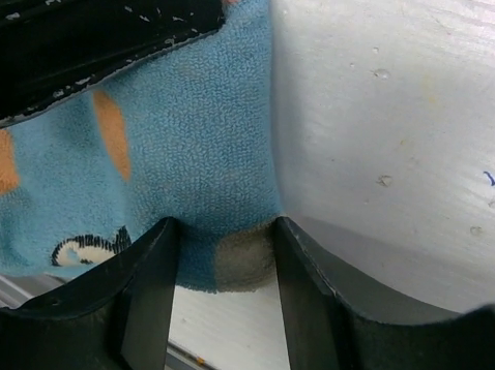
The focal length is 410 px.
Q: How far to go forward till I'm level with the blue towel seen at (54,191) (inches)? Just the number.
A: 1.0
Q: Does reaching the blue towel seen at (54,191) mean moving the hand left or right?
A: left
